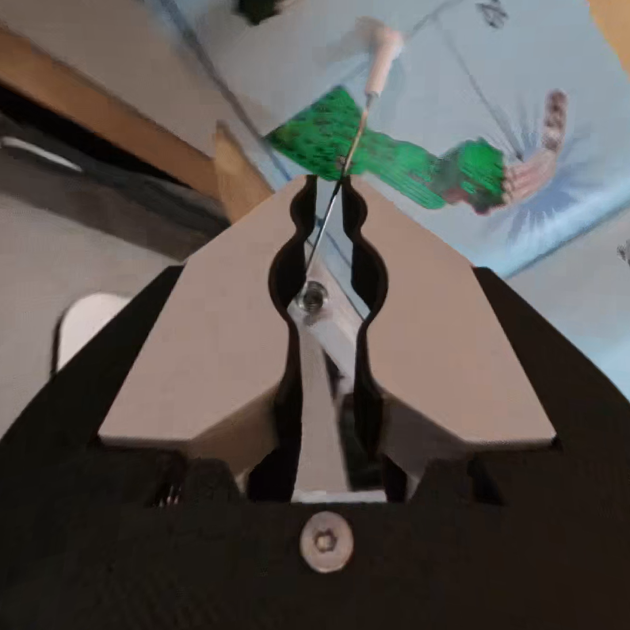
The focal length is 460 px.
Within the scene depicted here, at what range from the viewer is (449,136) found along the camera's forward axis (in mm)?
156

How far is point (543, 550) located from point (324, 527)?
2.4cm

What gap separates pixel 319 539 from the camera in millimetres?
59

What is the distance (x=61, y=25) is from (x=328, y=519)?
28.8 centimetres

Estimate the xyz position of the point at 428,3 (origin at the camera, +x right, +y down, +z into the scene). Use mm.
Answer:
(38, -105, 137)

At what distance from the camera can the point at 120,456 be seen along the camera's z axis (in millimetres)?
69

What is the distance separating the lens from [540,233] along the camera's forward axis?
0.561 ft

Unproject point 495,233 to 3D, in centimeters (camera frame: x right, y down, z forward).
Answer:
(6.9, -3.2, 17.1)

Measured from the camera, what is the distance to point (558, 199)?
0.543ft

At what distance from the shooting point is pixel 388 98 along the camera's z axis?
15.0 centimetres

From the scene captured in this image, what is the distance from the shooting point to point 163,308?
89mm

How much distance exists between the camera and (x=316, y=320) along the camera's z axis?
0.538 ft

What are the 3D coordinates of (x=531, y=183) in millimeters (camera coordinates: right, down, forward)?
(81, -50, 163)

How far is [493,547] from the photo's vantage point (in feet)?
0.181
